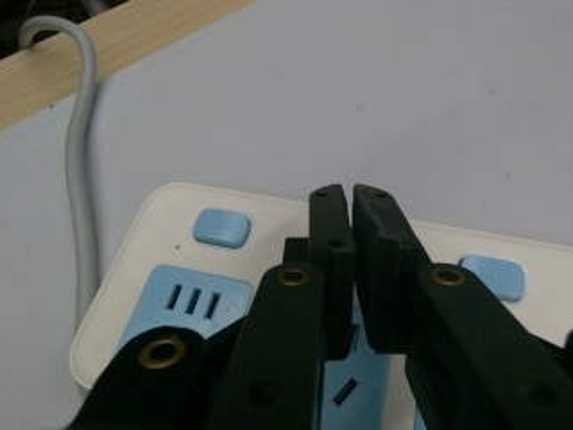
**The spot at (128, 103) and the blue button at (221, 226): distance?**
120 mm.

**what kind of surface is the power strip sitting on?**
It's on a plain, light grey flat surface with a strip of light wood at the far edge.

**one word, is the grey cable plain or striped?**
plain

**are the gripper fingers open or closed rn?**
closed, or nearly so

